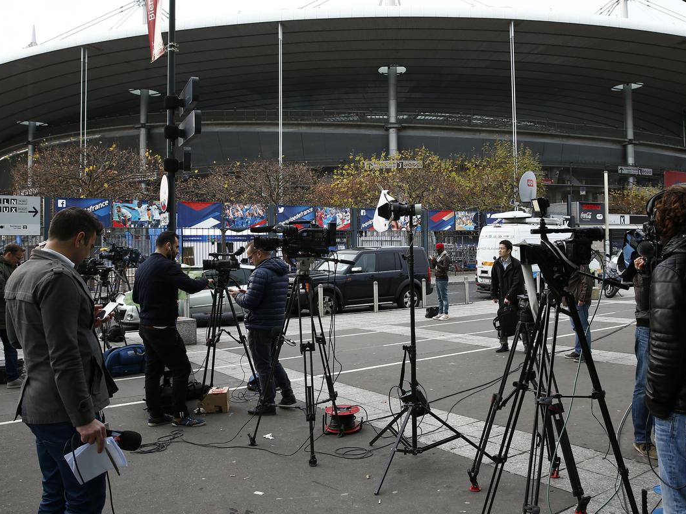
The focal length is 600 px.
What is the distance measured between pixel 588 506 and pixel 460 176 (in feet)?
131

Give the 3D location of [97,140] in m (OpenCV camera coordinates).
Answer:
(-20.39, -9.73, 51.93)

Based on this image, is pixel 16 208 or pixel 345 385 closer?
pixel 345 385

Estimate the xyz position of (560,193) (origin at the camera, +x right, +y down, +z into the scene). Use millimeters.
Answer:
(21301, -6209, 58000)

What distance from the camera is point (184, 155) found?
10.5m

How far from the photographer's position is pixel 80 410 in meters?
2.98

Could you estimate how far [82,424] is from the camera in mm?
2977

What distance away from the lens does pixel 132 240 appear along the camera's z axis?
2226 centimetres

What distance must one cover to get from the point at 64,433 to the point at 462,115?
54091mm

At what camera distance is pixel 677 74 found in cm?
5075

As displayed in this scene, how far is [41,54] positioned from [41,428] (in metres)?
48.5

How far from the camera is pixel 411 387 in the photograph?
5.12 meters

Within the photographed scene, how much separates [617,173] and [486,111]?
48.7 feet

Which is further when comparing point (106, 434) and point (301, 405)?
point (301, 405)

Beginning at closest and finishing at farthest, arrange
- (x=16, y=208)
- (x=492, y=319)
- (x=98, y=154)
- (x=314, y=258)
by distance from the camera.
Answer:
(x=314, y=258), (x=492, y=319), (x=16, y=208), (x=98, y=154)

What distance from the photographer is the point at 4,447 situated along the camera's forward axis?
5.93 meters

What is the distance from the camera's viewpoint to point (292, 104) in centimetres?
6109

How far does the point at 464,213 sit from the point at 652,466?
82.9ft

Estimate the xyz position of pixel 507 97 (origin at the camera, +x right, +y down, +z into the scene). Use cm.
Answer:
(1622, -1576, 5859)

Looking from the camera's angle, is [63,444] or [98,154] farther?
[98,154]

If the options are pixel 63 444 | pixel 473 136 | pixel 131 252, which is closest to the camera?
pixel 63 444

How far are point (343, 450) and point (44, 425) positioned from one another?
2938mm

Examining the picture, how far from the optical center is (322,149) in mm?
52667
